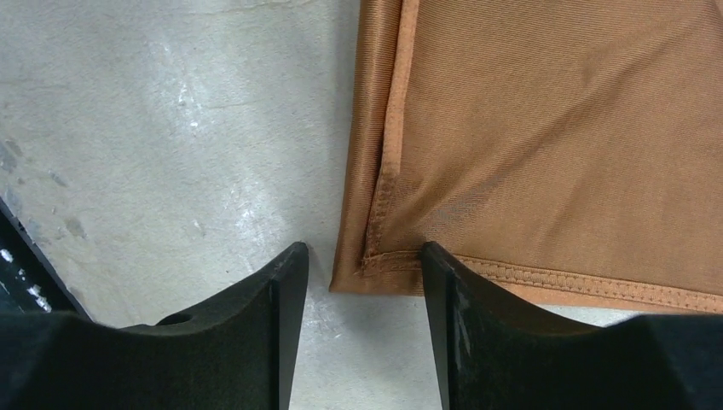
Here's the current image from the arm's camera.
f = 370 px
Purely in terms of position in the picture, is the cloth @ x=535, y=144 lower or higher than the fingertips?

higher

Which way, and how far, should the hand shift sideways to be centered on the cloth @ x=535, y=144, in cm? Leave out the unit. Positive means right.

6.7

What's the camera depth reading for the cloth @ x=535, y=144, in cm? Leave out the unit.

14.3

